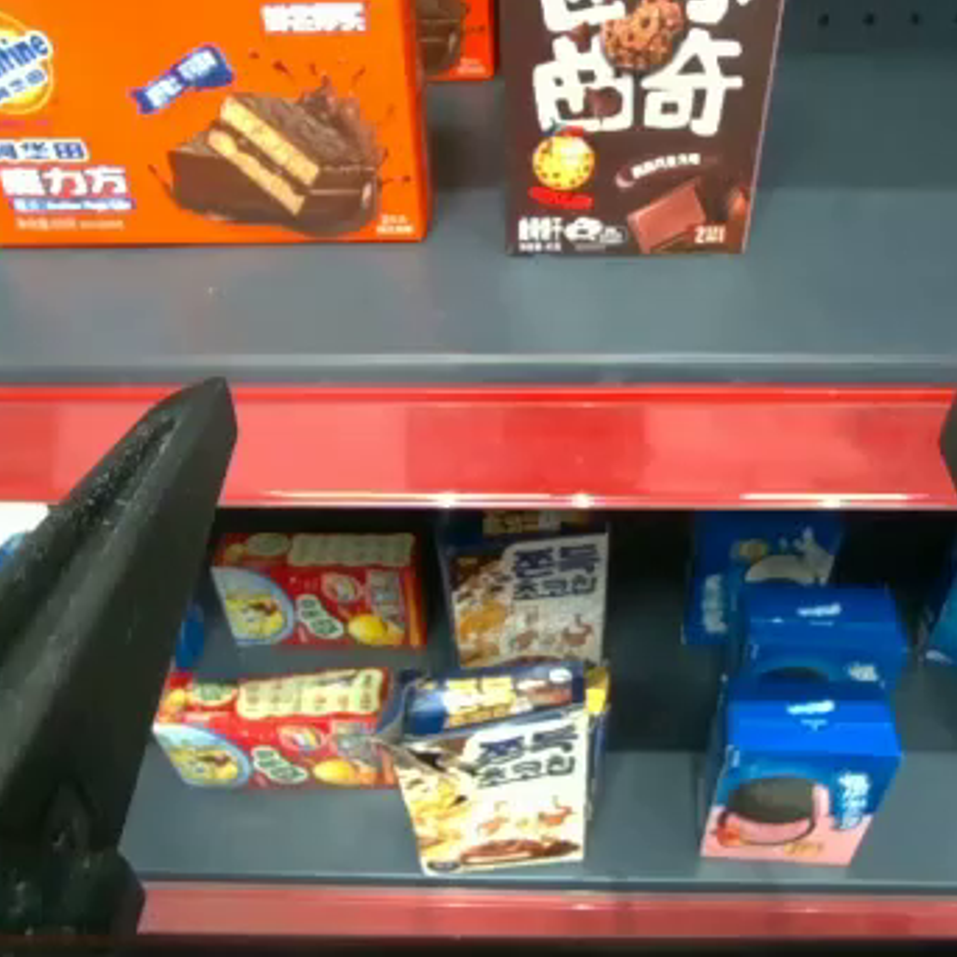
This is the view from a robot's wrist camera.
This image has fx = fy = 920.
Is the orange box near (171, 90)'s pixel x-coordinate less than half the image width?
yes

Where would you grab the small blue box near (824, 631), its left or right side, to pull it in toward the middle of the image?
left

